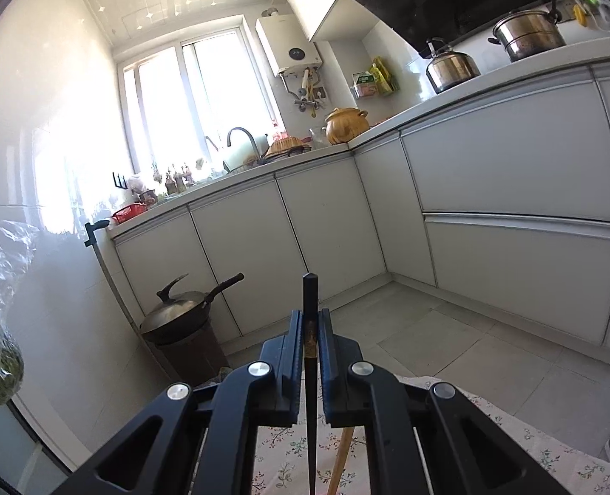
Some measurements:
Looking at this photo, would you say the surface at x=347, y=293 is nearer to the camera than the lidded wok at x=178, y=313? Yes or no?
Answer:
No.
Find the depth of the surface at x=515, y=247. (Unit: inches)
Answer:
21.8 in.
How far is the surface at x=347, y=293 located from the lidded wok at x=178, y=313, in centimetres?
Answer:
82.3 cm.
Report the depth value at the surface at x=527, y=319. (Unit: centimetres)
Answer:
56.0 cm.
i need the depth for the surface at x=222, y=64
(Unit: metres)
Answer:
1.598 m.
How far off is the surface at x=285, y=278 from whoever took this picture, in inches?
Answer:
47.0 in.
